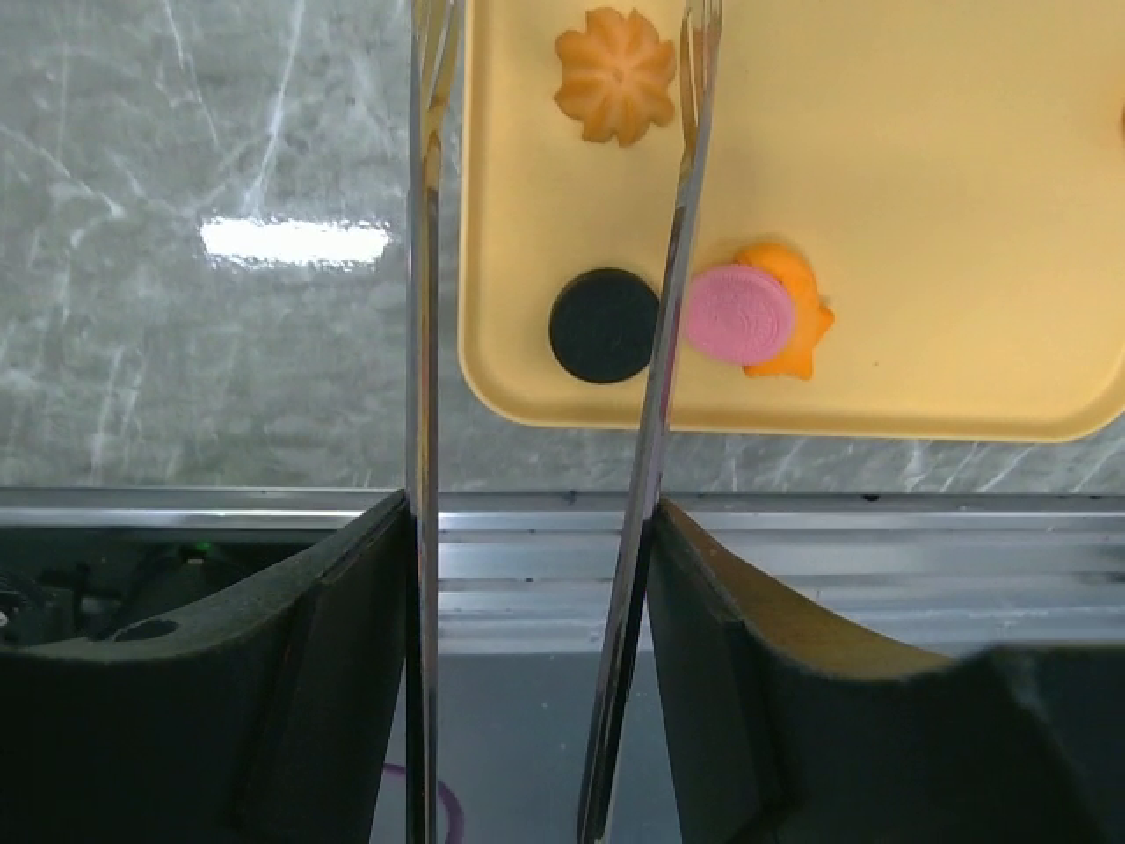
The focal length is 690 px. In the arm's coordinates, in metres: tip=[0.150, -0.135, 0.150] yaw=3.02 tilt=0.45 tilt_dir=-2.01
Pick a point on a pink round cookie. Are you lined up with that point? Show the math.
Pink round cookie: pixel (740, 317)
Where the gripper would land: (498, 317)
Offset right in the image ≈ 0.091 m
Offset up in the image ≈ 0.003 m
Image right, in the arm's axes = (cos(yaw), sin(yaw)) = (cos(3.02), sin(3.02)) = (-0.993, 0.121)
Image up, in the arm's axes = (-sin(yaw), cos(yaw)) = (-0.121, -0.993)
Move = offset right · image right + offset up · image up = 0.091 · (-0.993, 0.121) + 0.003 · (-0.121, -0.993) = (-0.091, 0.008) m
New position = tip + move = (0.150, -0.135) + (-0.091, 0.008) = (0.059, -0.127) m
Length of the move = √((-0.091)² + 0.008²) = 0.091 m
Lined up (within 0.02 m)? 0.091 ≥ 0.02, so no
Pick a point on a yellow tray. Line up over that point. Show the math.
Yellow tray: pixel (932, 145)
Where the gripper would land: (498, 317)
Offset right in the image ≈ 0.167 m
Offset up in the image ≈ 0.064 m
Image right, in the arm's axes = (cos(yaw), sin(yaw)) = (cos(3.02), sin(3.02)) = (-0.993, 0.121)
Image up, in the arm's axes = (-sin(yaw), cos(yaw)) = (-0.121, -0.993)
Move = offset right · image right + offset up · image up = 0.167 · (-0.993, 0.121) + 0.064 · (-0.121, -0.993) = (-0.174, -0.043) m
New position = tip + move = (0.150, -0.135) + (-0.174, -0.043) = (-0.024, -0.178) m
Length of the move = √((-0.174)² + (-0.043)²) = 0.179 m
Lined up to begin with (within 0.02 m)? 0.179 ≥ 0.02, so no
